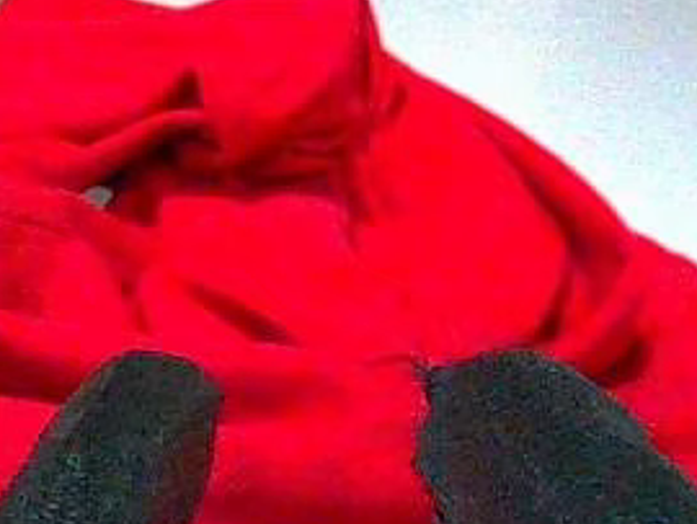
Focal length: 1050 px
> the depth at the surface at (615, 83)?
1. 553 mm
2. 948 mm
1
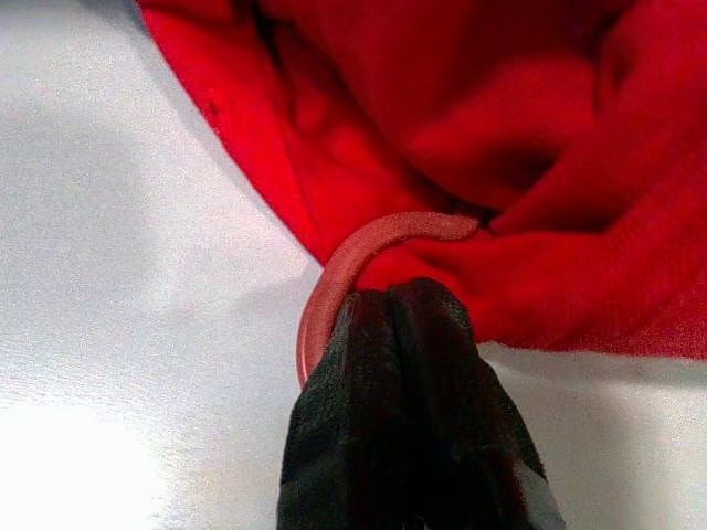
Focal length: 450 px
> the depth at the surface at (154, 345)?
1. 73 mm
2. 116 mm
2
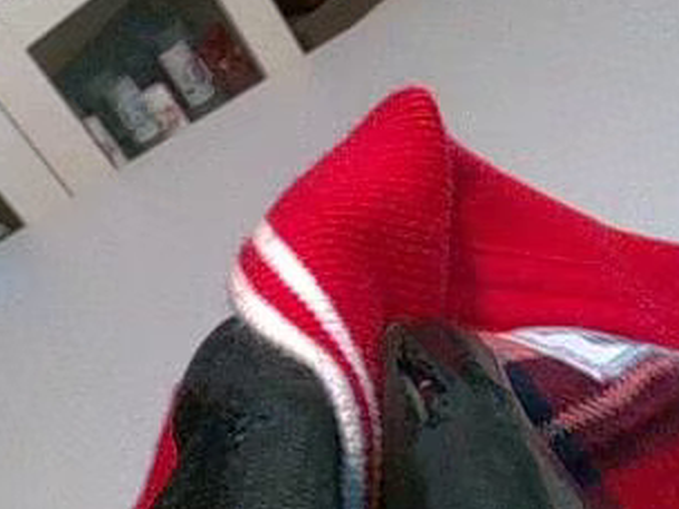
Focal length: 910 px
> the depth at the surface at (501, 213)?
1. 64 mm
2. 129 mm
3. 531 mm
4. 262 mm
2
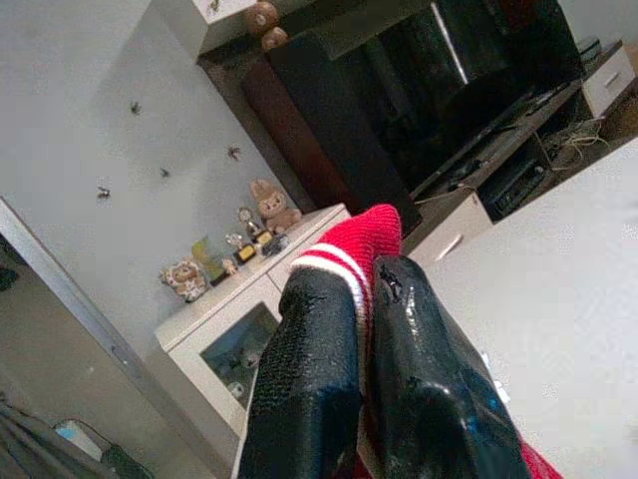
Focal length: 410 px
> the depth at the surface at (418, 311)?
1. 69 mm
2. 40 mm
1
